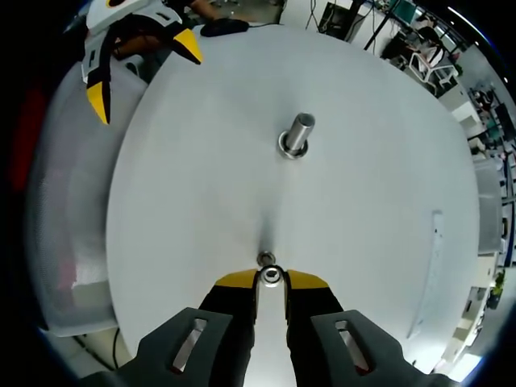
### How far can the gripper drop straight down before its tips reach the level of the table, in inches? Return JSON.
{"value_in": 2.3}

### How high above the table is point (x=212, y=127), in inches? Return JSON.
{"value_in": 0.0}

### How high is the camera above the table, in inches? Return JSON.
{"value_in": 7.6}

